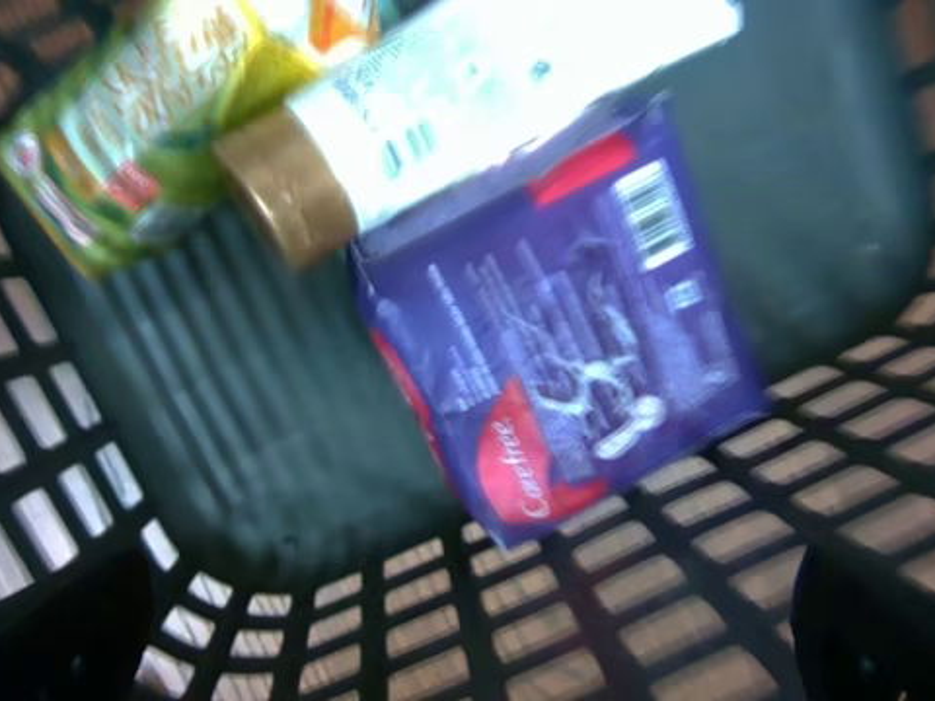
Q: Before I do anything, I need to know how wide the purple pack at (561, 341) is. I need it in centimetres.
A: Approx. 11.4 cm
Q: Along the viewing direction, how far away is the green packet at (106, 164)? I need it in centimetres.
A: Approx. 19.5 cm
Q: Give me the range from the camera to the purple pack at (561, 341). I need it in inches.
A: Approx. 8.4 in
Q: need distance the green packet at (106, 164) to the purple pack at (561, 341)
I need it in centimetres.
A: Approx. 15.5 cm
